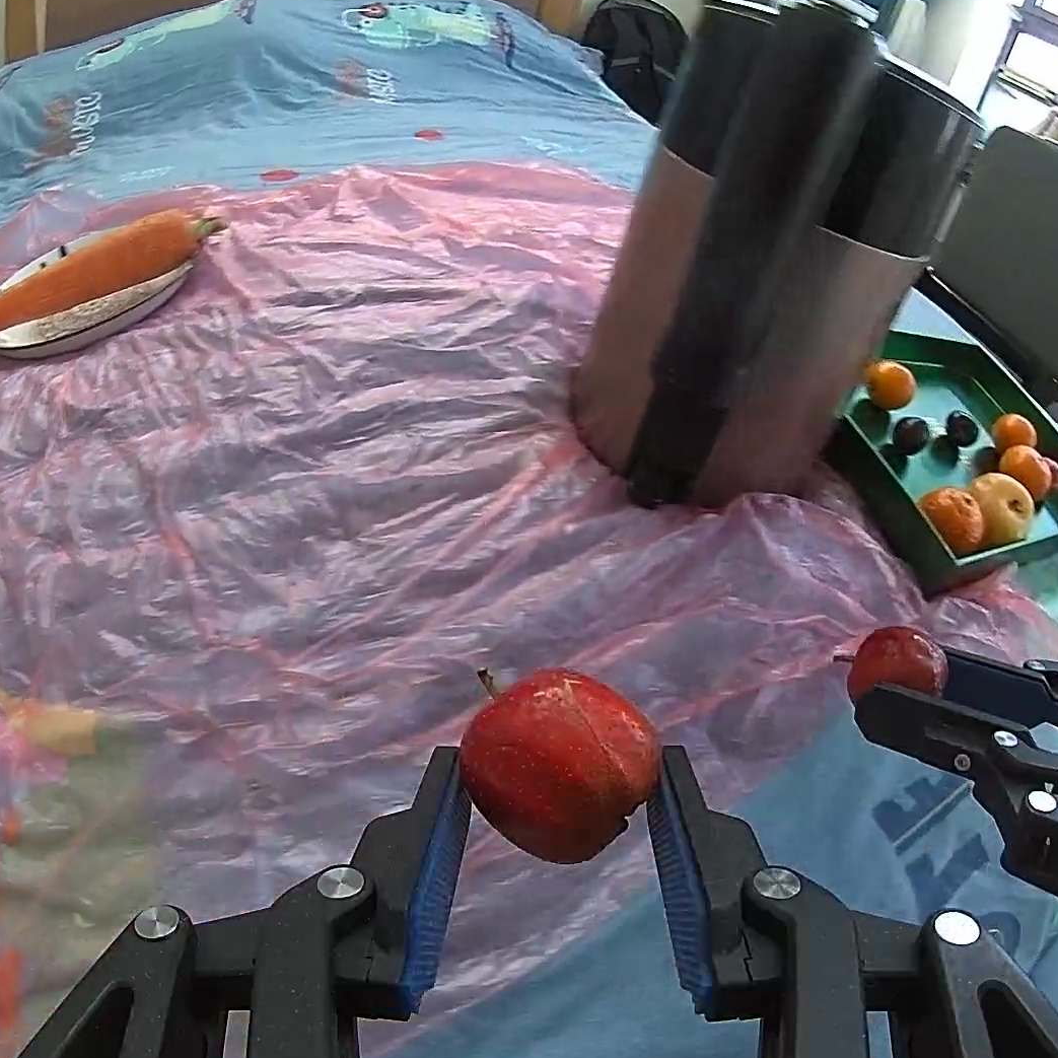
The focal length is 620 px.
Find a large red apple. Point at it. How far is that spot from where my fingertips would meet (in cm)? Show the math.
Where the fingertips would meet: at (551, 767), depth ≈ 13.1 cm
Large red apple: at (561, 778), depth ≈ 9.8 cm
Forward = object depth − fingertip depth = 9.8 − 13.1 = -3.3 cm
Right of the fingertips ≈ 0.2 cm
Down from the fingertips ≈ -0.7 cm
Distance = √(forward² + right² + down²) = √((-3.3)² + 0.2² + (-0.7)²) = 3.4 cm
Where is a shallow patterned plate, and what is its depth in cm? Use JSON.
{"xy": [74, 327], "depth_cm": 29.2}
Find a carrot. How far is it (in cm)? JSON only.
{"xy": [94, 261], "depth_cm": 29.4}
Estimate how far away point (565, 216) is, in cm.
47.5
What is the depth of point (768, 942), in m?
0.070
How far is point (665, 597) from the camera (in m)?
0.249
